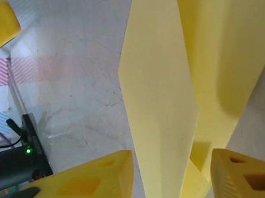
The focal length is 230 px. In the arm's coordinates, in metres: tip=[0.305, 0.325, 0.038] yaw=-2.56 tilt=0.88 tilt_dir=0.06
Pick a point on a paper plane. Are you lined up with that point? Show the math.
Paper plane: pixel (217, 33)
Going straight down, the gripper lands at: (210, 145)
Offset right in the image ≈ 0.006 m
Offset up in the image ≈ 0.052 m
Image right, in the arm's axes = (cos(yaw), sin(yaw)) = (cos(-2.56), sin(-2.56)) = (-0.836, -0.549)
Image up, in the arm's axes = (-sin(yaw), cos(yaw)) = (0.549, -0.836)
Move = offset right * image right + offset up * image up = 0.006 * (-0.836, -0.549) + 0.052 * (0.549, -0.836) = (0.024, -0.047) m
Target = tip + move = (0.305, 0.325) + (0.024, -0.047) = (0.329, 0.278) m
Distance to move = sqrt(0.024^2 + (-0.047)^2) = 0.053 m
Lined up (within 0.02 m)? 0.053 >= 0.02, so no
